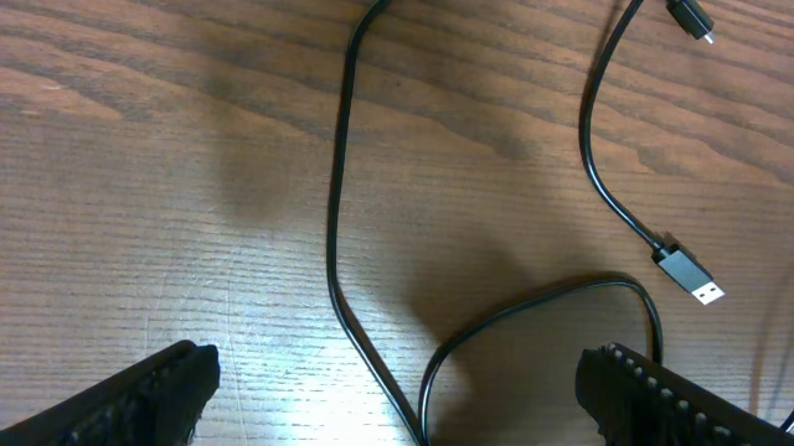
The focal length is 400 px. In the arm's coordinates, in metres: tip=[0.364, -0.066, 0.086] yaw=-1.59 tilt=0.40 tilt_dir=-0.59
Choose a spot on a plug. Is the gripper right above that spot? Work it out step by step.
Plug: at (674, 259)
Where the gripper would land: (352, 272)
Error right in the image ≈ 0.172 m
Error up in the image ≈ 0.001 m
Image right, in the arm's axes = (cos(yaw), sin(yaw)) = (cos(-1.59), sin(-1.59)) = (-0.019, -1.000)
Image up, in the arm's axes = (-sin(yaw), cos(yaw)) = (1.000, -0.019)
Move = error right × image right + error up × image up = 0.172 × (-0.019, -1.000) + 0.001 × (1.000, -0.019) = (-0.002, -0.172) m
Goal = tip + move = (0.364, -0.066) + (-0.002, -0.172) = (0.362, -0.238) m
Length of the move = √((-0.002)² + (-0.172)²) = 0.172 m
Lined up (within 0.02 m)? 0.172 ≥ 0.02, so no
